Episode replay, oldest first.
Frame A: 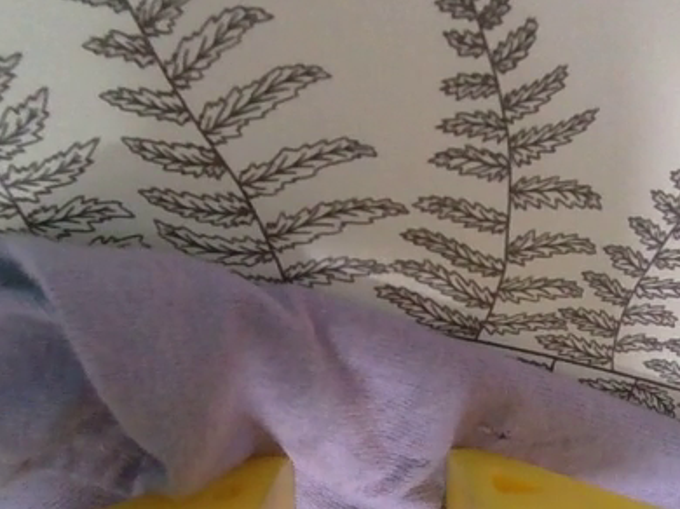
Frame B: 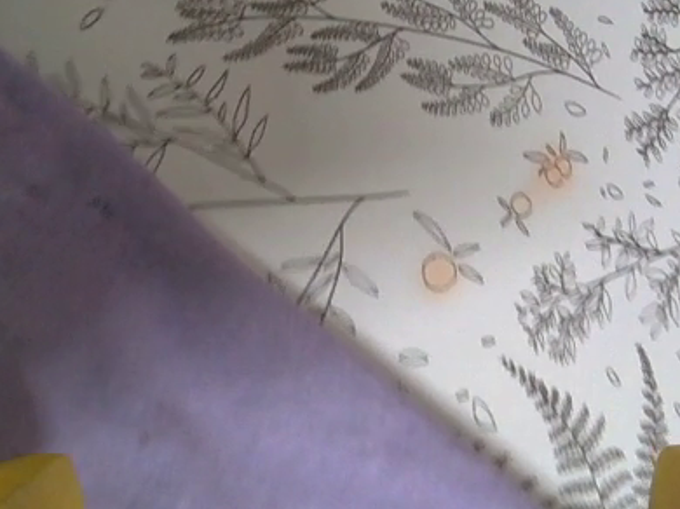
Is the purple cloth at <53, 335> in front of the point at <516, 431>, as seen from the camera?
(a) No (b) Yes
b

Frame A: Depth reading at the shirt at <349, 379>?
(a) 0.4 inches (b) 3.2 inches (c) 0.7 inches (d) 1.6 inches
b

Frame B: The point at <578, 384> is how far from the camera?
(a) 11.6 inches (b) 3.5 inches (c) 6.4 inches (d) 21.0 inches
c

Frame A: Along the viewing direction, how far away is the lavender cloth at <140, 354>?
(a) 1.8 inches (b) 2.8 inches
b

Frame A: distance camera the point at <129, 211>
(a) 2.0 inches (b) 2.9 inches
b

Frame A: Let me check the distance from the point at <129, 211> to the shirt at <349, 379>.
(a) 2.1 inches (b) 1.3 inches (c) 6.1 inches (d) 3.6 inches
b

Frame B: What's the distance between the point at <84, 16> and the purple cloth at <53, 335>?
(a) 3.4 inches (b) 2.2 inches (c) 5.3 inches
b

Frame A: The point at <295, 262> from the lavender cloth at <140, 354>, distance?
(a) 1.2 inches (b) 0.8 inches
b

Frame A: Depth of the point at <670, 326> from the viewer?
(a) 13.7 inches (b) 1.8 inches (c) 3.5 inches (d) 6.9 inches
c

